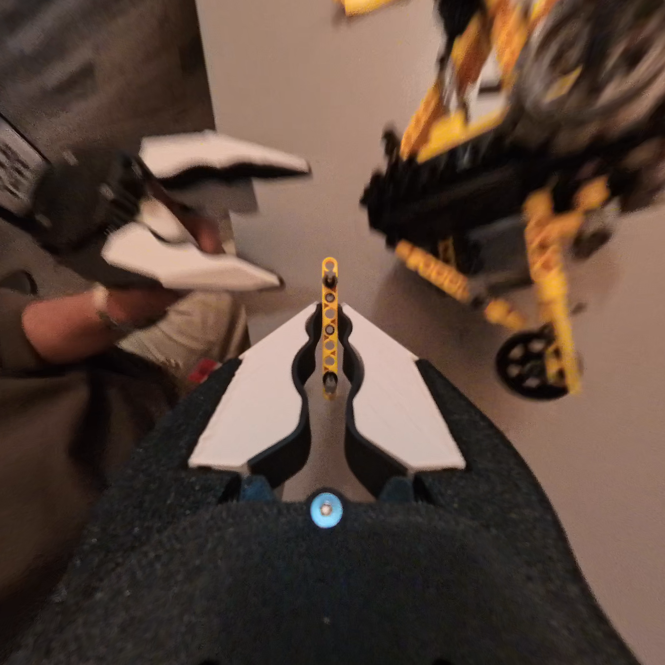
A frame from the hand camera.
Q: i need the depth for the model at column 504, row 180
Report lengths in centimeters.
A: 10.5 cm
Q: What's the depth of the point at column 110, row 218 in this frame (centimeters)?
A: 16.2 cm
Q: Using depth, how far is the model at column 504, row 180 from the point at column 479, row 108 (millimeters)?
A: 147 mm
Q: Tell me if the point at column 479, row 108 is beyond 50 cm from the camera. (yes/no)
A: No
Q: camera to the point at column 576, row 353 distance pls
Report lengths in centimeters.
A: 18.6 cm
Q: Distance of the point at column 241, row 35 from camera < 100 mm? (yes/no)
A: No
